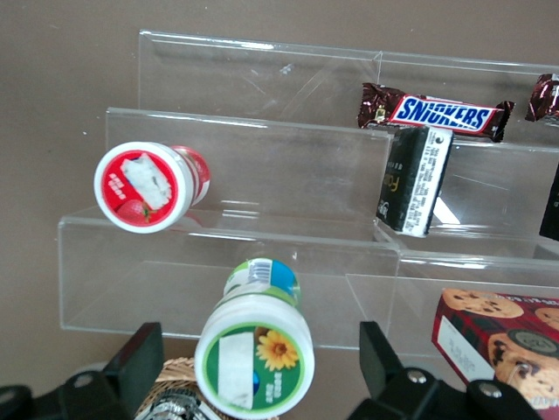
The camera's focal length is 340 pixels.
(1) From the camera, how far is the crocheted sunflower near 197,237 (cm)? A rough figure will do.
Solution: Not found.
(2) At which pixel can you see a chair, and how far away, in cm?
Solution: No chair visible.
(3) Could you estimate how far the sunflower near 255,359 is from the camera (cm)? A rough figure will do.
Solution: 15 cm.
